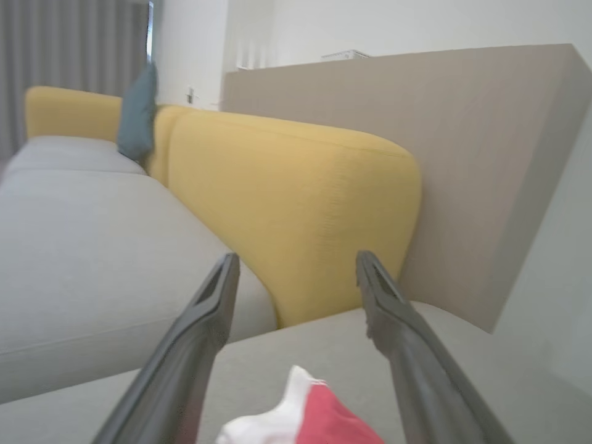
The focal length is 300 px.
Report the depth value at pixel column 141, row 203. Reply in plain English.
944 mm, roughly.
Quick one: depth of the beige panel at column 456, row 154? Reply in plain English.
I'd estimate 674 mm.
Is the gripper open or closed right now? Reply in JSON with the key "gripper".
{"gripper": "open"}
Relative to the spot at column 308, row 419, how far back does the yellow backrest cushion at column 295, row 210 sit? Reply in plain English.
Estimated 405 mm.
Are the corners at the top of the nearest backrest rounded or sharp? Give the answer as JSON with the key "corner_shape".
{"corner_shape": "rounded"}
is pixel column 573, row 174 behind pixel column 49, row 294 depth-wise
yep
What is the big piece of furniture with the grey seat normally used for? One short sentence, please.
It is normally used for sitting or lounging on.
